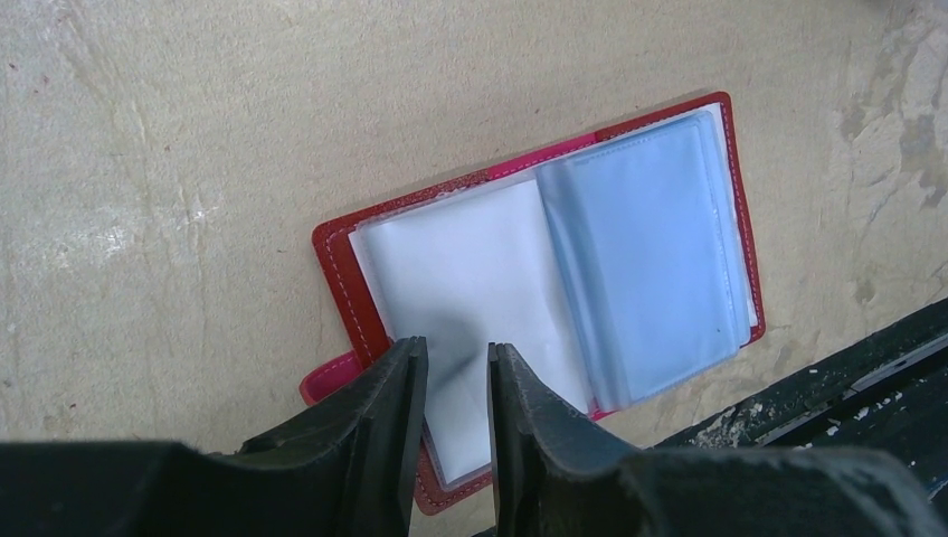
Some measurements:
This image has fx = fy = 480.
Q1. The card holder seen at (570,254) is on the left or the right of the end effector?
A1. right

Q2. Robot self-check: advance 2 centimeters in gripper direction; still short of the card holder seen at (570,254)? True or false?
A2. true

